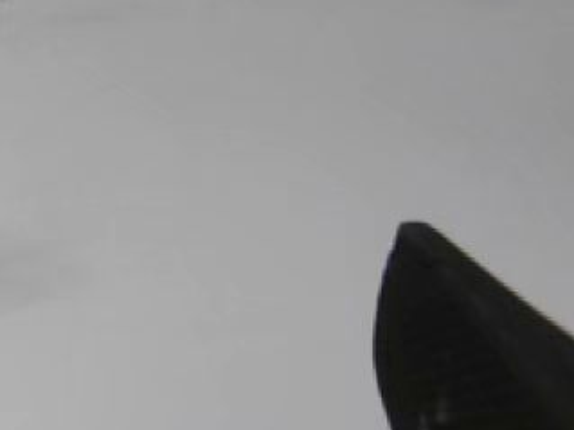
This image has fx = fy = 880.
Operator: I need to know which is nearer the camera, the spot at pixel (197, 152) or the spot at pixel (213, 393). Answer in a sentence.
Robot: It's the spot at pixel (213, 393).
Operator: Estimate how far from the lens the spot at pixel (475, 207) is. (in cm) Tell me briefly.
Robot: Looks like 39.4 centimetres.
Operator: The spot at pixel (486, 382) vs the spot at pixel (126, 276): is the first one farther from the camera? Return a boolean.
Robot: False
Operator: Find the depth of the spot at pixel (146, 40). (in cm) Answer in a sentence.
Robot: The depth is 42.7 centimetres.
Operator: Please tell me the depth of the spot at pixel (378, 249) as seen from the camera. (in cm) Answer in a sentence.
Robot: That's 37.7 centimetres.
